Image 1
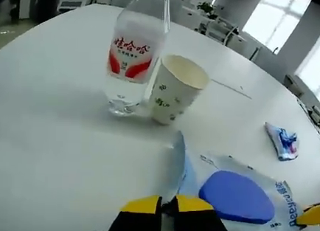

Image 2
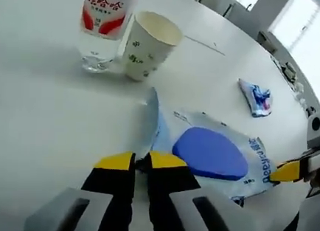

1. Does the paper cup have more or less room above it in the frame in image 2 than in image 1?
less
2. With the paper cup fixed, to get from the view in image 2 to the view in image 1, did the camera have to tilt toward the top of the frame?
yes
